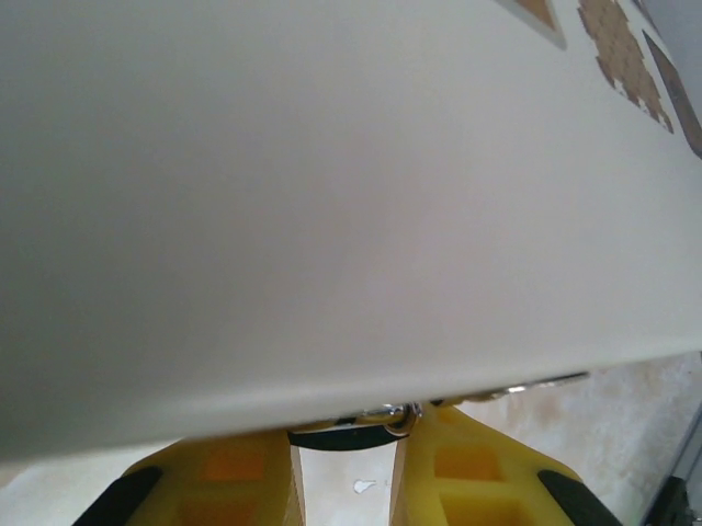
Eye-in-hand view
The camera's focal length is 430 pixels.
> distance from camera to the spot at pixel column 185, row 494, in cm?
5.8 cm.
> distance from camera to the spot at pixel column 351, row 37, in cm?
4.6 cm.
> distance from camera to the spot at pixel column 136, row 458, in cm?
13.0 cm.
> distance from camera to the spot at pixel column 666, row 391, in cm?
41.2 cm.
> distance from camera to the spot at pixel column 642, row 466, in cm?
36.4 cm.
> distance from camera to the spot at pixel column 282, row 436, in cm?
7.2 cm.
